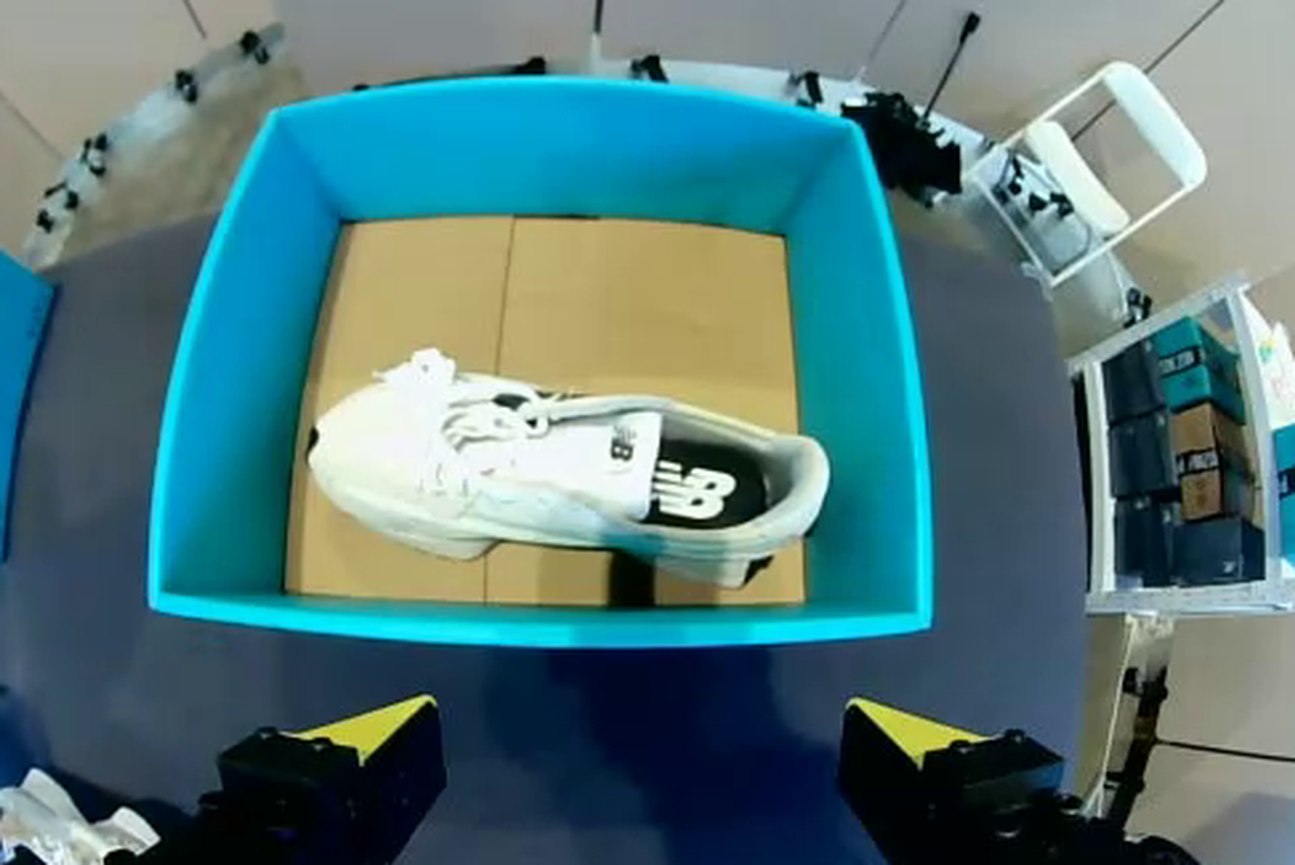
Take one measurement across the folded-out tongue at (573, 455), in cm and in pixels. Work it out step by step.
Physical span: about 6.3 cm
Opposite edges: (522, 449), (651, 466)
Span in the image = sqrt((651 - 522)^2 + (466 - 449)^2) = 130 px
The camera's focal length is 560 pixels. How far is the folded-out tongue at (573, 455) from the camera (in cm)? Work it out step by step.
Depth = focal length * physical span / span in the image = 560 * 6.3 / 130 = 27.1 cm
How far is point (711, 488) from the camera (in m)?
0.321
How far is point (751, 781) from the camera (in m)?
0.347
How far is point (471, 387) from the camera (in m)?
0.272
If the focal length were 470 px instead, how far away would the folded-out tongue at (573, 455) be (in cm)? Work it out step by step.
Depth = focal length * physical span / span in the image = 470 * 6.3 / 130 = 22.8 cm
